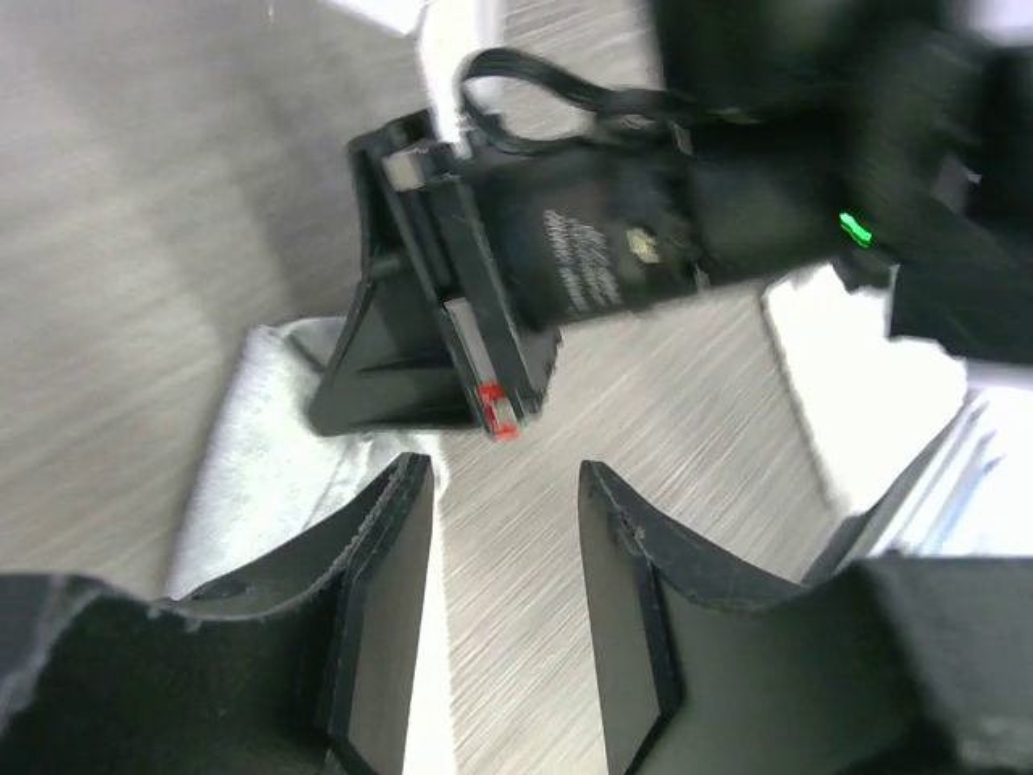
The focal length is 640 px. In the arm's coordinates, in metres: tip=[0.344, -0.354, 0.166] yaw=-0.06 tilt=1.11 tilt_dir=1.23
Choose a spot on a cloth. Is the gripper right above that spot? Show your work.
Cloth: at (270, 480)
Where the gripper would land: (338, 479)
Error right in the picture ≈ -0.028 m
Error up in the picture ≈ -0.001 m
Picture right, in the arm's axes = (cos(yaw), sin(yaw)) = (cos(-0.06), sin(-0.06)) = (0.998, -0.060)
Picture up, in the arm's axes = (-sin(yaw), cos(yaw)) = (0.060, 0.998)
Move = error right × picture right + error up × picture up = -0.028 × (0.998, -0.060) + (-0.001) × (0.060, 0.998) = (-0.028, 0.001) m
Target = tip + move = (0.344, -0.354) + (-0.028, 0.001) = (0.316, -0.353) m
Length of the move = √((-0.028)² + 0.001²) = 0.028 m
Lined up (within 0.02 m)? 0.028 ≥ 0.02, so no
